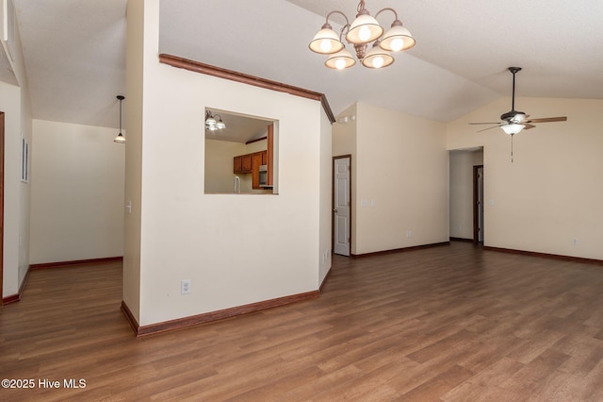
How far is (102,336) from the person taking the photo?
9.45ft

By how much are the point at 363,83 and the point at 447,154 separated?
3929 mm

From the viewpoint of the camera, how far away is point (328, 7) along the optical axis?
3.85 m

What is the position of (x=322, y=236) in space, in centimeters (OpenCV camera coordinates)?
(29, 48, 448)

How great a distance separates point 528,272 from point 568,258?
1.94 metres

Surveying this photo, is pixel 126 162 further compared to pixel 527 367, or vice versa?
pixel 126 162

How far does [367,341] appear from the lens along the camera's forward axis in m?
2.83

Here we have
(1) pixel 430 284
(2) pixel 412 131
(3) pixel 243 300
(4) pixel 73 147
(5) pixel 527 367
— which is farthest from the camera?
(2) pixel 412 131

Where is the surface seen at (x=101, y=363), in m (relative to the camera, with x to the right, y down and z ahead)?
(-1.46, 1.18, 2.40)

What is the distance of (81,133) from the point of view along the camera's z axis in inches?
226

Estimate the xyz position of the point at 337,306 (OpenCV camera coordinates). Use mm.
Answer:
(411, 1190, 3736)

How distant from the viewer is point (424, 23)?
13.0 ft

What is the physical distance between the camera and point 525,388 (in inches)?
84.5

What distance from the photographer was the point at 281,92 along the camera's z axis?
12.2ft

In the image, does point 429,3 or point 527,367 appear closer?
point 527,367

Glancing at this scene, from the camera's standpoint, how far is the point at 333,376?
2.28 meters

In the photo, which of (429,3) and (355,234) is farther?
(355,234)

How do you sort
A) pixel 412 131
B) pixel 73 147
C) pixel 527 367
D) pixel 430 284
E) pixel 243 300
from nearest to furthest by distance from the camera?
pixel 527 367
pixel 243 300
pixel 430 284
pixel 73 147
pixel 412 131

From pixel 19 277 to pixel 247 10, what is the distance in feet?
13.7

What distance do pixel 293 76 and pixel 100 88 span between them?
9.10 feet

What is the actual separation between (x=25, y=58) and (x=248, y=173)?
4.71 m

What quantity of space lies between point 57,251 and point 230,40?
4.54 metres

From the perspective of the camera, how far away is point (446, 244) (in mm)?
8367
